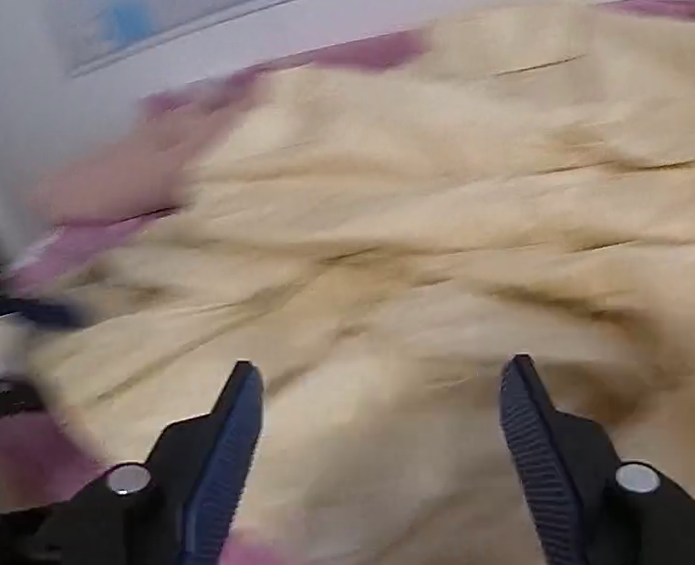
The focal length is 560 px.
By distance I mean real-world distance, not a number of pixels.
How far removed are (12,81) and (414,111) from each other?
1025mm

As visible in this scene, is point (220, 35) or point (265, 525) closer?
point (265, 525)

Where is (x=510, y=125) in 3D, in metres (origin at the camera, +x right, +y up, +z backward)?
(0.088, 0.085, -0.289)

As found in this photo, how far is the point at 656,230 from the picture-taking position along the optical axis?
200 mm

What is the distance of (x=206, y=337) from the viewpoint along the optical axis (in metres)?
0.305

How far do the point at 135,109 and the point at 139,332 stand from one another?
673 millimetres

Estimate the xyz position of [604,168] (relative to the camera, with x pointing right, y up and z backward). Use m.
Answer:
(0.123, 0.053, -0.247)

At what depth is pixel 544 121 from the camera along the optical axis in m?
0.286

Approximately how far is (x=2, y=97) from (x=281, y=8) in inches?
30.95

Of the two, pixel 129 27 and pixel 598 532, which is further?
pixel 129 27

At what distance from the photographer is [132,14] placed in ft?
2.379

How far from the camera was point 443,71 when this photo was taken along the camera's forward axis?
17.95 inches

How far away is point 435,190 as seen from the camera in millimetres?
284

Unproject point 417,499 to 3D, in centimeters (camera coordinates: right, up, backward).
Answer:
(2.4, -7.9, -19.3)

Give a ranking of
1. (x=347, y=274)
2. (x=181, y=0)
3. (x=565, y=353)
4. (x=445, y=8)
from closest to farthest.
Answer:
(x=565, y=353), (x=347, y=274), (x=445, y=8), (x=181, y=0)

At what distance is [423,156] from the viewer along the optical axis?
0.307m

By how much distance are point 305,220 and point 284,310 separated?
0.056 m

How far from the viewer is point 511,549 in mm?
169

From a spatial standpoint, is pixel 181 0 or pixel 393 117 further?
pixel 181 0

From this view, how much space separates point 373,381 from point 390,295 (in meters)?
0.059

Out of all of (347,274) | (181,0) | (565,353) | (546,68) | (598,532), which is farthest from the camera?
(181,0)

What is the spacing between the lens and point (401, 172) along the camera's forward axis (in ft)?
1.032

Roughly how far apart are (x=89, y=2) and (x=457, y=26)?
2.052 feet
